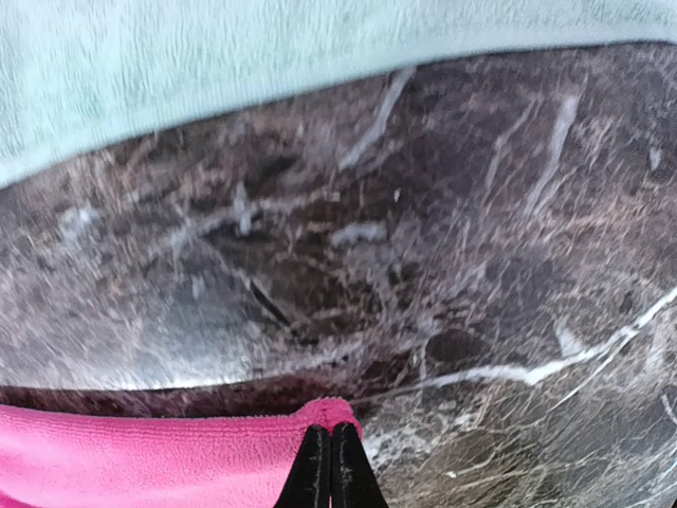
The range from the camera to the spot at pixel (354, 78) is 3 inches.
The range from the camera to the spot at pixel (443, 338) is 4 inches.
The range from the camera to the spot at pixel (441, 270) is 4 inches.
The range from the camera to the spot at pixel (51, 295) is 4 inches.
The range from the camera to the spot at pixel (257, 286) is 4 inches.
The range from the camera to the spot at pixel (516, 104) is 4 inches.
